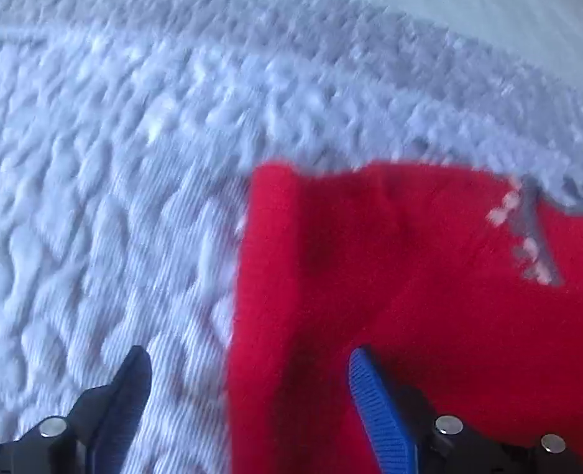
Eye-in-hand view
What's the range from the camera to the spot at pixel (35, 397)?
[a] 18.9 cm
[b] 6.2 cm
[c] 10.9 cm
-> [c] 10.9 cm
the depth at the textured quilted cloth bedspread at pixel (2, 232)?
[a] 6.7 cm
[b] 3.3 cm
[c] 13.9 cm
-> [c] 13.9 cm
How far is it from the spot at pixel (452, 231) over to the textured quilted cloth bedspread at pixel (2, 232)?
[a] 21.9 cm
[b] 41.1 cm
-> [a] 21.9 cm
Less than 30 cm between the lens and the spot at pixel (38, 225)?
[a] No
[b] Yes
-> [b] Yes
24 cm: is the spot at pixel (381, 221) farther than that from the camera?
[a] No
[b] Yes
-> [a] No
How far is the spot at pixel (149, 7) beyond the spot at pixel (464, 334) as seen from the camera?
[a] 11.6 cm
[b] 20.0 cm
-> [a] 11.6 cm
